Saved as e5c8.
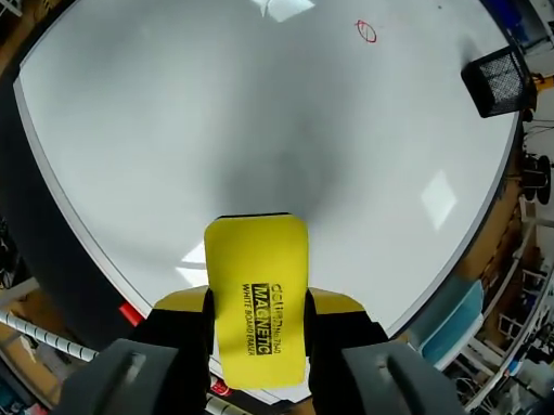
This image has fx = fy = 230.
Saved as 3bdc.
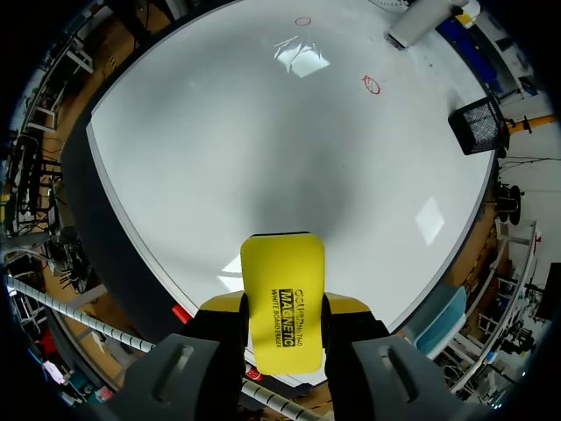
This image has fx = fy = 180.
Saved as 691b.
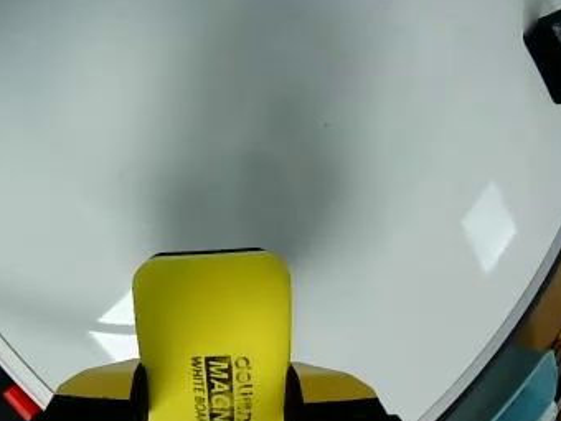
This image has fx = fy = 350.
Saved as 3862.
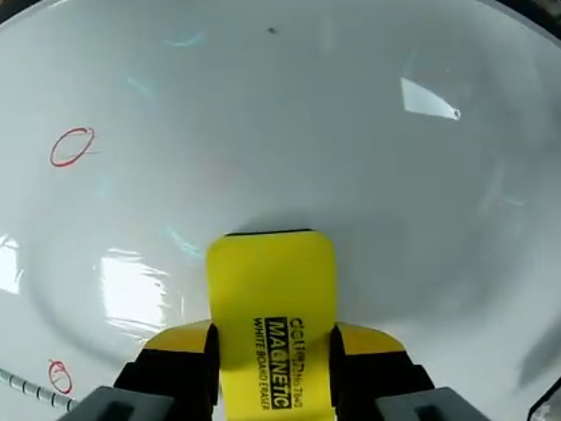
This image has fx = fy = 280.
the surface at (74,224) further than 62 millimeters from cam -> yes
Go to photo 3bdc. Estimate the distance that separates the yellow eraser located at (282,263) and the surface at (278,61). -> 222 millimeters
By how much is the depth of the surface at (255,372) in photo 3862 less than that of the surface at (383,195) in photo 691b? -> 102 millimeters
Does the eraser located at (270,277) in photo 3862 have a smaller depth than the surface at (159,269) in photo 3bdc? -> yes
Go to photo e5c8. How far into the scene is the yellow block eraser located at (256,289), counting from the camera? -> 95 millimeters
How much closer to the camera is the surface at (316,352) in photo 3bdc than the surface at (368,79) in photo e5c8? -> 85 millimeters
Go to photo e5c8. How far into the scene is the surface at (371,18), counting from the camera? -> 169 millimeters
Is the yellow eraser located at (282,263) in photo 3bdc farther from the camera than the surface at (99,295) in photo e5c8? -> no
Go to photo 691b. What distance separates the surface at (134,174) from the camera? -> 161 millimeters
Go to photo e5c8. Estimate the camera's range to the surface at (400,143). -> 187 millimeters
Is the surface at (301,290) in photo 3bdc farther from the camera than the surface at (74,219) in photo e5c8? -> no
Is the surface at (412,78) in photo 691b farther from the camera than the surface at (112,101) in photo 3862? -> yes
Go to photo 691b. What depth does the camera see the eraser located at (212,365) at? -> 90 millimeters
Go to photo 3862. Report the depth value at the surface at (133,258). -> 128 millimeters
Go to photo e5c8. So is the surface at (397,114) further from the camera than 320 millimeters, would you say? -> no
